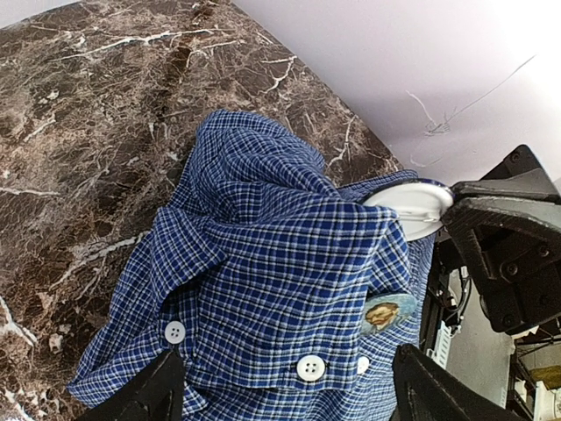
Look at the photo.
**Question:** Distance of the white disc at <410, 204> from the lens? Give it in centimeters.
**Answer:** 10.7 cm.

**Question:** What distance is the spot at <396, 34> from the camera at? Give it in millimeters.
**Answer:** 499 mm.

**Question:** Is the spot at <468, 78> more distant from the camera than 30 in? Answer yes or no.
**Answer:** No.

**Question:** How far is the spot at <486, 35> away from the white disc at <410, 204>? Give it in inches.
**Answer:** 22.2 in.

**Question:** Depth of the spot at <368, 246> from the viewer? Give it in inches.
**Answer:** 4.3 in.

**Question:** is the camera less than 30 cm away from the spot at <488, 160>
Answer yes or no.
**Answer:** No.

